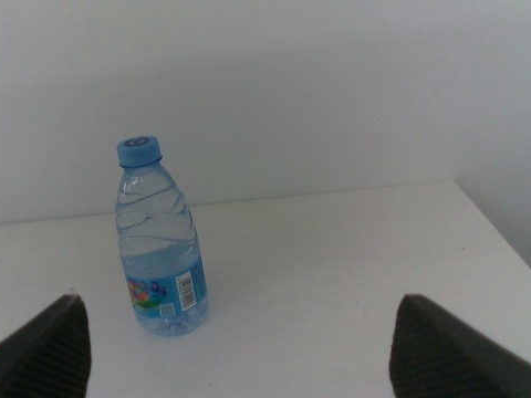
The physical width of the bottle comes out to 2.4in.
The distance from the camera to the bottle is 15.1in.
